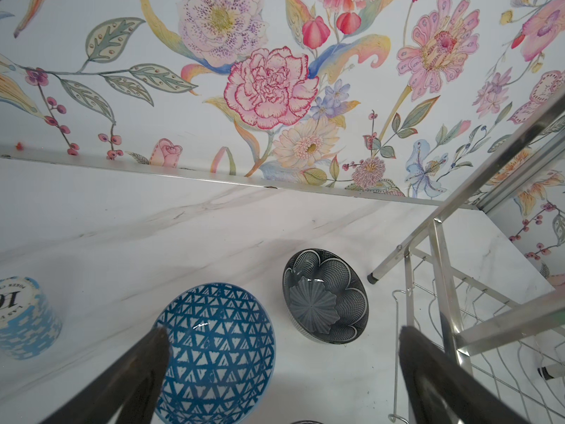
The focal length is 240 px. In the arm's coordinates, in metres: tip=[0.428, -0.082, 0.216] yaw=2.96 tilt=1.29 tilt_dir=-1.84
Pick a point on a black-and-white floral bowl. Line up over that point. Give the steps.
Black-and-white floral bowl: pixel (324, 292)
Going straight down, the gripper lands at: (219, 422)
Gap right in the image ≈ 0.122 m
Gap up in the image ≈ 0.135 m
Image right, in the arm's axes = (cos(yaw), sin(yaw)) = (cos(2.96), sin(2.96)) = (-0.984, 0.181)
Image up, in the arm's axes = (-sin(yaw), cos(yaw)) = (-0.181, -0.984)
Move = gap right × image right + gap up × image up = 0.122 × (-0.984, 0.181) + 0.135 × (-0.181, -0.984) = (-0.144, -0.111) m
New position = tip + move = (0.428, -0.082) + (-0.144, -0.111) = (0.284, -0.193) m
Distance to move = √((-0.144)² + (-0.111)²) = 0.182 m
Lined up before the move (within 0.02 m)? 0.182 ≥ 0.02, so no
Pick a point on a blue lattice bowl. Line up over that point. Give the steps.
Blue lattice bowl: pixel (215, 321)
Going straight down, the gripper lands at: (219, 422)
Gap right in the image ≈ -0.021 m
Gap up in the image ≈ 0.081 m
Image right, in the arm's axes = (cos(yaw), sin(yaw)) = (cos(2.96), sin(2.96)) = (-0.984, 0.181)
Image up, in the arm's axes = (-sin(yaw), cos(yaw)) = (-0.181, -0.984)
Move = gap right × image right + gap up × image up = -0.021 × (-0.984, 0.181) + 0.081 × (-0.181, -0.984) = (0.006, -0.084) m
New position = tip + move = (0.428, -0.082) + (0.006, -0.084) = (0.434, -0.166) m
Distance to move = √(0.006² + (-0.084)²) = 0.084 m
Lined up before the move (within 0.02 m)? 0.084 ≥ 0.02, so no
